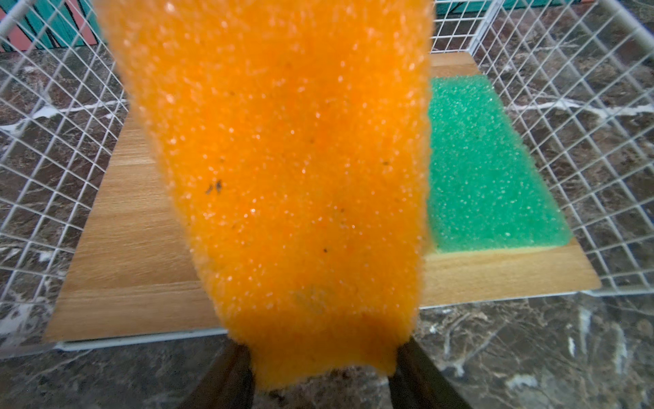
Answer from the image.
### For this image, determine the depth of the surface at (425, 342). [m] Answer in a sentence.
The surface at (425, 342) appears at a camera distance of 0.126 m.

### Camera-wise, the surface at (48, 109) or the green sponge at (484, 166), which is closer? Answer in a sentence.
Measured from the camera, the closer of the surface at (48, 109) and the green sponge at (484, 166) is the green sponge at (484, 166).

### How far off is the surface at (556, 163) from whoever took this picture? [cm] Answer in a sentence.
The surface at (556, 163) appears at a camera distance of 17.4 cm.

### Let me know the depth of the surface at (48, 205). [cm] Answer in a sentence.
The range from the camera to the surface at (48, 205) is 14.3 cm.

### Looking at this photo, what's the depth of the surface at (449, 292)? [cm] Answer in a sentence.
In camera coordinates, the surface at (449, 292) has a depth of 12.2 cm.

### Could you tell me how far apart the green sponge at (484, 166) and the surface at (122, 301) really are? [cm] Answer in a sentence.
The distance of the green sponge at (484, 166) from the surface at (122, 301) is about 21.1 cm.

